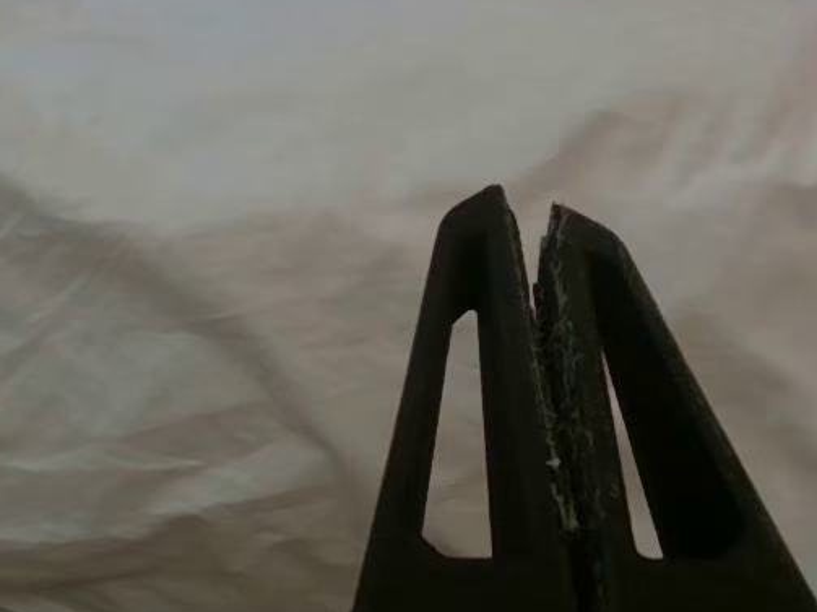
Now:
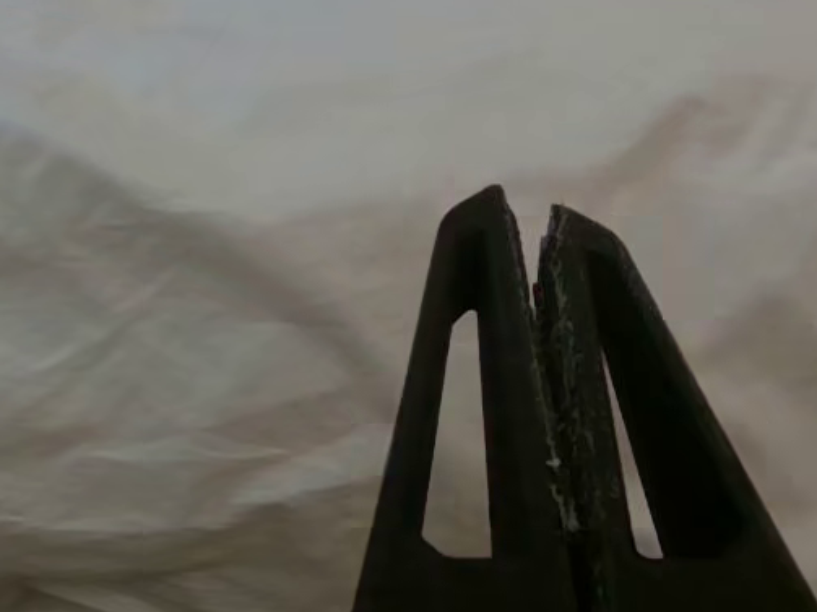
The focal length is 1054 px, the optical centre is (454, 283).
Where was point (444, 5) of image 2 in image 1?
[368, 14]
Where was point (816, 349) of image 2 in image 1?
[733, 368]
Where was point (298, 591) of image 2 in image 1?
[219, 603]
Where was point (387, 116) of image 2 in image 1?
[301, 126]
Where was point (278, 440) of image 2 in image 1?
[191, 452]
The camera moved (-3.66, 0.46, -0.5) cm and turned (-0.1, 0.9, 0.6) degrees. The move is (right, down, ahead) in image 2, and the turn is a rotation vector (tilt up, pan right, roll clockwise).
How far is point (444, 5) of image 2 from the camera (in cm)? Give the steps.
Same point in image 1: (368, 14)
Lens distortion: small
Corrected for the turn = (368, 14) rotated by (0.1, -0.9, -0.6) degrees = (348, 13)
Parallax in x = 348 - 444 = -96 px
Pixels from centre = 348 - 454 = -106 px
Depth = (focal length · move right - pixels from centre · move ahead) / parallax = (1054 · (-3.66) - (-106) · (-0.5)) / (-96) = (-3857.64 - 53) / (-96) = -3910.64 / (-96) = 40.7 cm
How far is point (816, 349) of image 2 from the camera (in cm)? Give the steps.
Same point in image 1: (733, 368)
Lens distortion: small
Corrected for the turn = (733, 368) rotated by (0.1, -0.9, -0.6) degrees = (716, 363)
Parallax in x = 716 - 816 = -100 px
Pixels from centre = 716 - 454 = 262 px
Depth = (focal length · move right - pixels from centre · move ahead) / parallax = (1054 · (-3.66) - 262 · (-0.5)) / (-100) = (-3857.64 - (-131)) / (-100) = -3726.64 / (-100) = 37.3 cm
